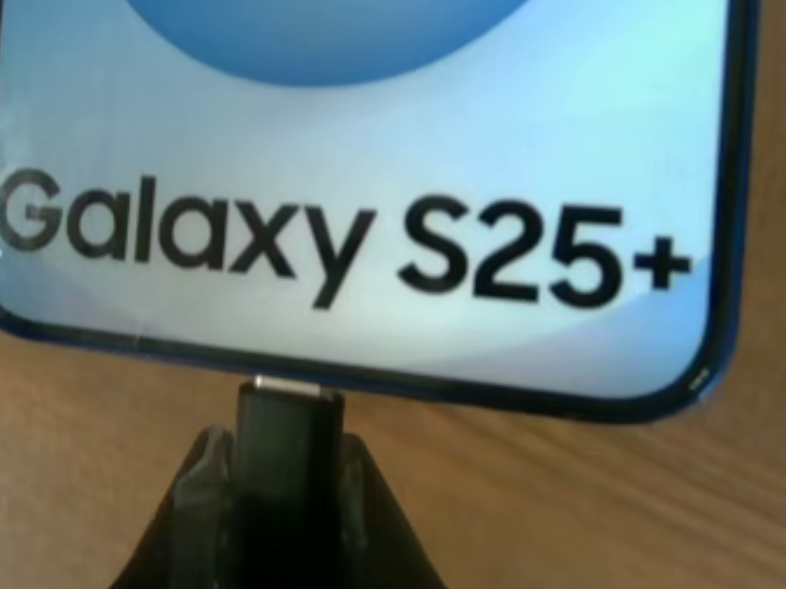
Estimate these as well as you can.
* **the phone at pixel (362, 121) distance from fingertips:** 4.8 centimeters
